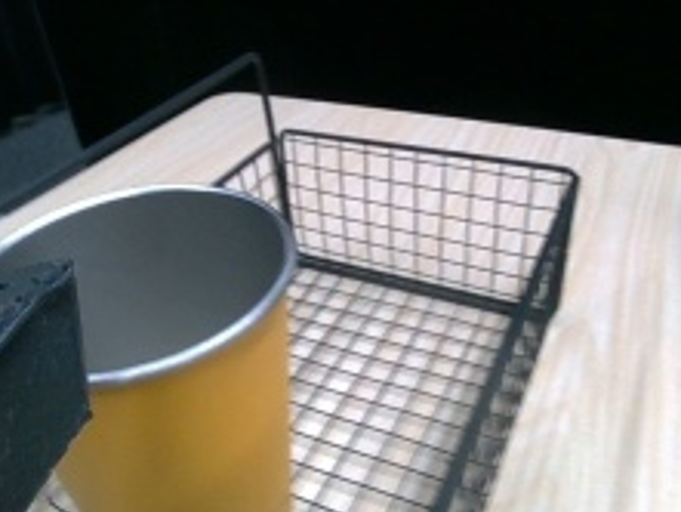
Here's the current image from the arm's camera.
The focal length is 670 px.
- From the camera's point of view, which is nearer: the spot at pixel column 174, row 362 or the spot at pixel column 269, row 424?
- The spot at pixel column 174, row 362, it seems.
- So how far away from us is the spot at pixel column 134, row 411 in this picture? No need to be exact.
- Looks like 0.14 m.
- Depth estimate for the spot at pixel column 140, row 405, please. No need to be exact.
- 0.14 m or so.
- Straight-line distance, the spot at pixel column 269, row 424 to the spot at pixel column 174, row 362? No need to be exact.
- It's about 0.05 m.
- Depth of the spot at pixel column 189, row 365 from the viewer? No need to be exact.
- Around 0.14 m.
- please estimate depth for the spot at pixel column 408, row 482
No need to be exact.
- Close to 0.25 m.
